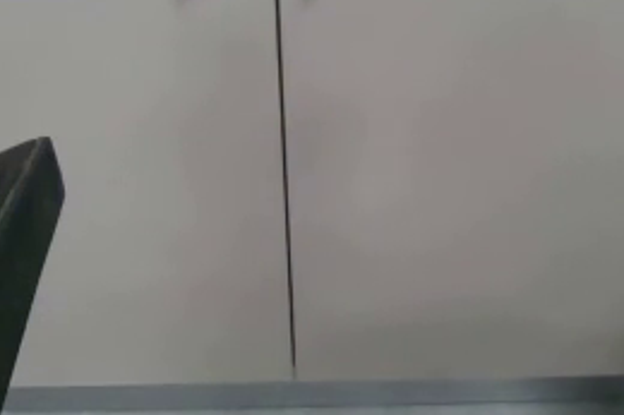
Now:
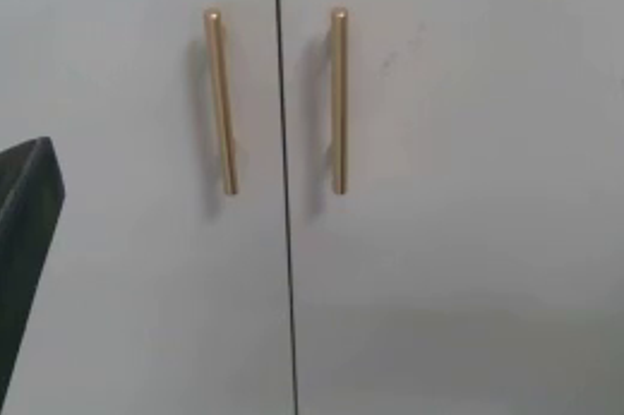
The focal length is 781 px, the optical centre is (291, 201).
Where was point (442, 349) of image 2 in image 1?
[463, 189]
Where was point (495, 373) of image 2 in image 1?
[524, 224]
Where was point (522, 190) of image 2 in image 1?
out of view
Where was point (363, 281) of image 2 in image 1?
[369, 92]
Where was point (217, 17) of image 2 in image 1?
out of view
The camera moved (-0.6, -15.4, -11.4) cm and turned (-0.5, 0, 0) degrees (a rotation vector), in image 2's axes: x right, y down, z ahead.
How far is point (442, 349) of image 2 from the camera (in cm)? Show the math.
In image 1: (463, 189)
Lens distortion: small
With the camera's turn undone = (463, 189) rotated by (0.5, 0, 0) degrees = (463, 182)
Parallax in y = 182 - 349 = -167 px
Pixels from centre = 182 - 201 = -19 px
Depth = (focal length × move down - pixels from centre × move ahead) / parallax = (781 × (-15.4) - (-19) × (-11.4)) / (-167) = (-12027.4 - 216.6) / (-167) = -12244 / (-167) = 73.3 cm
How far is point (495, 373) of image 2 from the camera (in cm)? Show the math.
In image 1: (524, 224)
Lens distortion: small
With the camera's turn undone = (524, 224) rotated by (0.5, 0, 0) degrees = (524, 217)
Parallax in y = 217 - 373 = -156 px
Pixels from centre = 217 - 201 = 16 px
Depth = (focal length × move down - pixels from centre × move ahead) / parallax = (781 × (-15.4) - 16 × (-11.4)) / (-156) = (-12027.4 - (-182.4)) / (-156) = -11845 / (-156) = 75.9 cm
